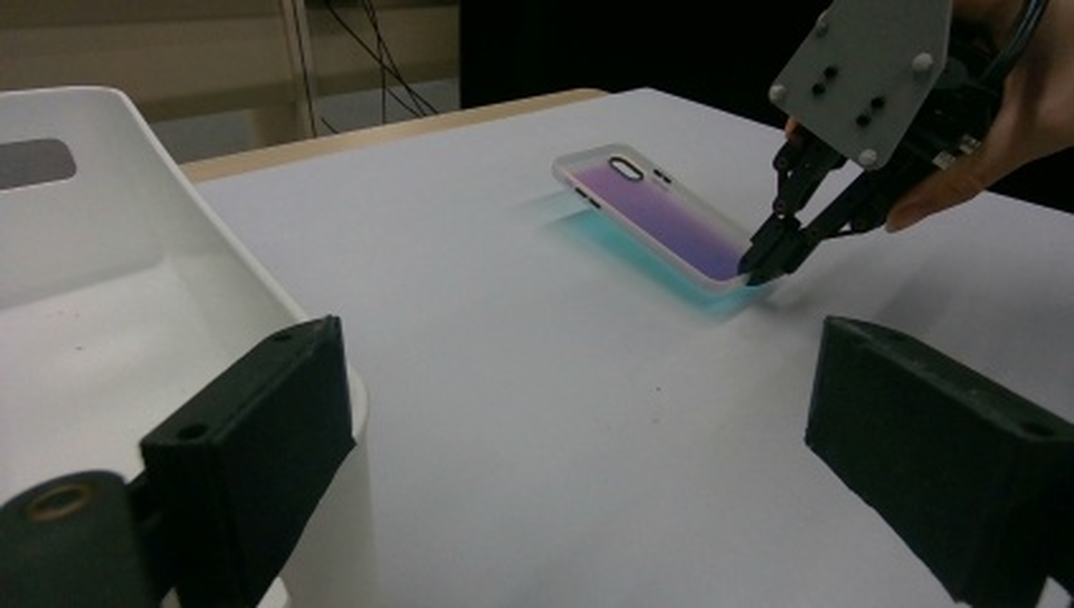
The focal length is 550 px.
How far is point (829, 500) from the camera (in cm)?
21.6
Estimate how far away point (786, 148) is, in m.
0.28
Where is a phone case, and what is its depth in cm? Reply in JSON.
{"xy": [631, 191], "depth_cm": 36.0}
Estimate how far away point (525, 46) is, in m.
1.44
